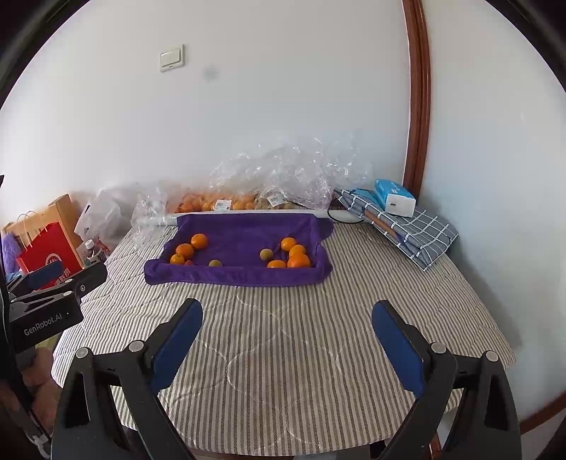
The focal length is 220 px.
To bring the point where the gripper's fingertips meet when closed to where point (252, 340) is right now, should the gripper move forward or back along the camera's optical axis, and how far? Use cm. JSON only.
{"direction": "forward", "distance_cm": 16.7}

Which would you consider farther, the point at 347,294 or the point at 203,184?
the point at 203,184

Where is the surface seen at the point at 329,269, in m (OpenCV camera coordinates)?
(0.081, 0.054, 0.410)

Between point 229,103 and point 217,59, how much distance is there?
16.4 centimetres

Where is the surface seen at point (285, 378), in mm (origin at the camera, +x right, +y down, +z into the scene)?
(-3, 180, 246)

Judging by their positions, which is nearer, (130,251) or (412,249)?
(412,249)

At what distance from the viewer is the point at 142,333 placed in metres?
0.285

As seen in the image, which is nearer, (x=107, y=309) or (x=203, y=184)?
(x=107, y=309)

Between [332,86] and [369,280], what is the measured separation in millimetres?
566

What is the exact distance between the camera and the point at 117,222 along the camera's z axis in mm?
601

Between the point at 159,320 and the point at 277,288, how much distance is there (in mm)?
221

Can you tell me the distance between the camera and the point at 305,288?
386mm

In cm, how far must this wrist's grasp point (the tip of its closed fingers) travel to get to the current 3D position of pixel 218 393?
20.8

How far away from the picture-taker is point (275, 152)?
623 millimetres

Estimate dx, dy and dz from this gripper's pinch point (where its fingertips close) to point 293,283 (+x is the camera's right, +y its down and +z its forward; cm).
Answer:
(0.9, 3.8, 25.3)

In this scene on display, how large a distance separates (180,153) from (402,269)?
719mm

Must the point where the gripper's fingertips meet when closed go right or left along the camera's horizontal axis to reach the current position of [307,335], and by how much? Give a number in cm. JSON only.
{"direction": "right", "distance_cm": 2.9}

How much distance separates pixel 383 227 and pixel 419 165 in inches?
14.45

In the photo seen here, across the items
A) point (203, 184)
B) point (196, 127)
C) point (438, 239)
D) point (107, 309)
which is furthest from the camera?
point (203, 184)

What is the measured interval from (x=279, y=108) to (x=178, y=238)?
46.8cm

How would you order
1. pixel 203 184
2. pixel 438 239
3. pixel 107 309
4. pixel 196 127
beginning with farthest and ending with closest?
pixel 203 184
pixel 196 127
pixel 438 239
pixel 107 309

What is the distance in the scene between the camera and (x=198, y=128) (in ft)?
1.907

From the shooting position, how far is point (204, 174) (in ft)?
2.170

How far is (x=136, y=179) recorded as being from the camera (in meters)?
0.644

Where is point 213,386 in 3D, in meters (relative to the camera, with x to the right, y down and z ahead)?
(-0.099, 0.193, 0.231)

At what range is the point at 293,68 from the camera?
19.67 inches

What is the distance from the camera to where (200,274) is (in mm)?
385
